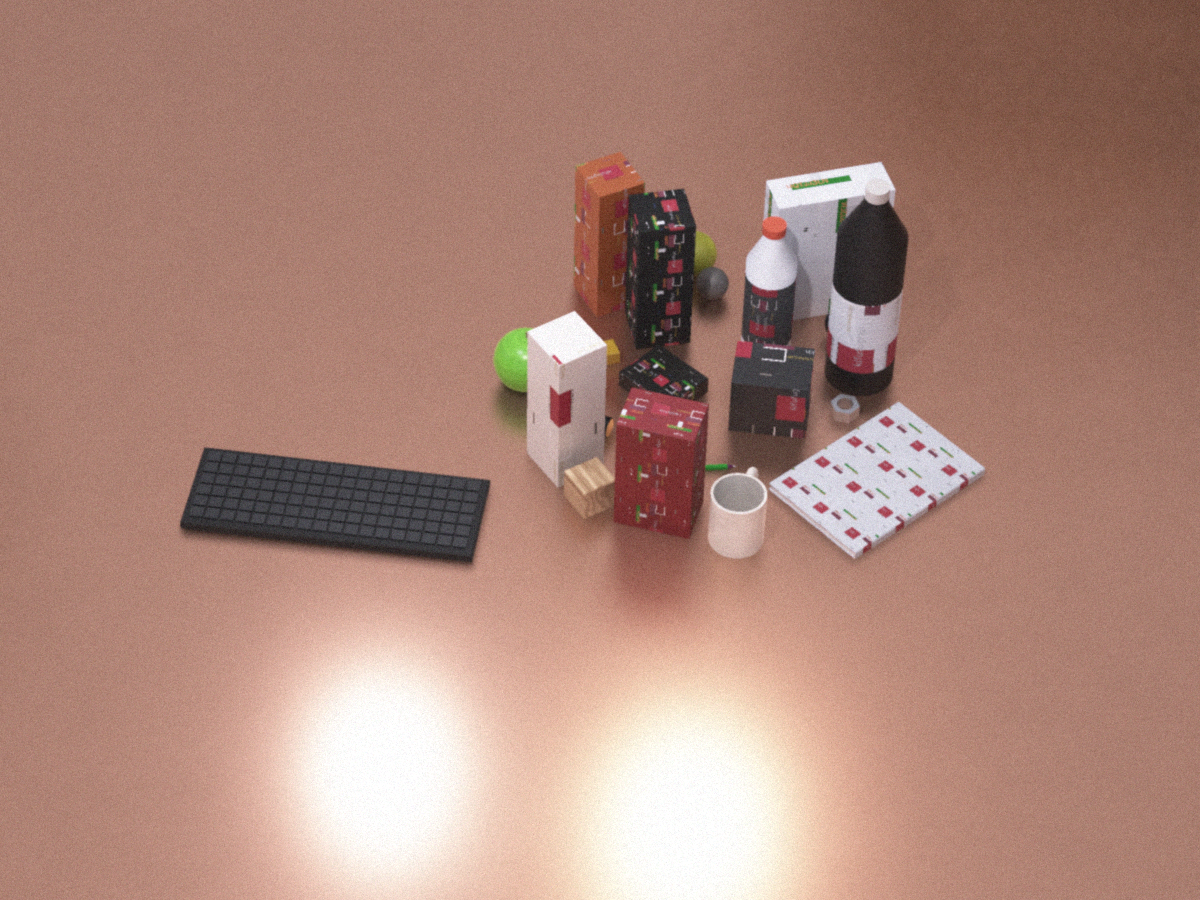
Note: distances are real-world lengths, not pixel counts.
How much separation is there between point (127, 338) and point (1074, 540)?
122.9 centimetres

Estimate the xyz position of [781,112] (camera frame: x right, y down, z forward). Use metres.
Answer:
(0.252, -0.469, 4.445)

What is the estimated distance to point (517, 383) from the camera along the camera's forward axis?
4.006 m

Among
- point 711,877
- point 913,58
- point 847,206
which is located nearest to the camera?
point 711,877

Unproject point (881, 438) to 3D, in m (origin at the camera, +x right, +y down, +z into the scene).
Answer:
(0.351, -0.014, 3.983)

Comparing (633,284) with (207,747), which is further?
(633,284)

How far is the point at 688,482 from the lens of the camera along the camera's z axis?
3802 mm

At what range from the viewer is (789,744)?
364.8 centimetres

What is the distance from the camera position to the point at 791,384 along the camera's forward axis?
12.932ft

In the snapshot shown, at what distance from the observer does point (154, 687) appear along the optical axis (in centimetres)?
369.2

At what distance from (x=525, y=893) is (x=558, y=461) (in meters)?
0.619

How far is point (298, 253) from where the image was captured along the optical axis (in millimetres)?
4222

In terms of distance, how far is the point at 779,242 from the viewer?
398.0 centimetres

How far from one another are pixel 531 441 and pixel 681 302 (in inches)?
11.17

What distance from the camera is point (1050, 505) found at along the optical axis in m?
3.921

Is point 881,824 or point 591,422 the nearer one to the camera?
point 881,824

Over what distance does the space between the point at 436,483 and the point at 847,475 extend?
506 mm
